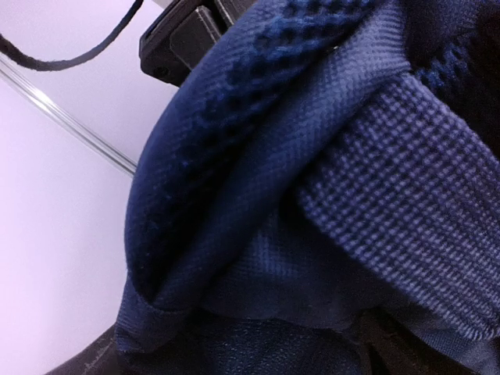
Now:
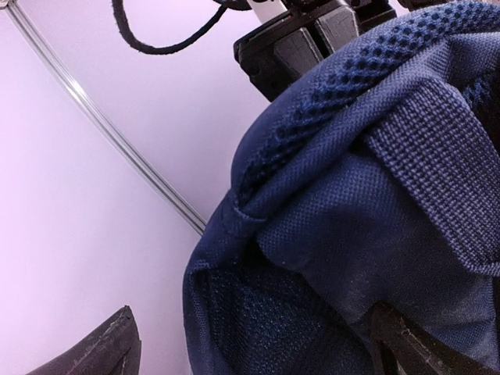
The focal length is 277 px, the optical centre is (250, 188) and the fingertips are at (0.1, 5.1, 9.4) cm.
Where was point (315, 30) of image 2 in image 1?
[214, 6]
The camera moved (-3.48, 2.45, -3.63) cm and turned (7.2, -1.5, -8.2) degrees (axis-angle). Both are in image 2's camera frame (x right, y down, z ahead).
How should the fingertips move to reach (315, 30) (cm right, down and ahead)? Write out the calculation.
Same point in image 1: (214, 6)
Lens distortion: too large to triangulate
Depth: about 12.2 cm
Right of the camera: about 3.3 cm
Down from the camera: about -8.0 cm
From the fingertips = (right, down, depth) - fingertips = (3.3, -8.0, 12.2) - (0.1, 5.1, 9.4) = (3.2, -13.1, 2.8) cm
Would the fingertips close on that exact spot? no
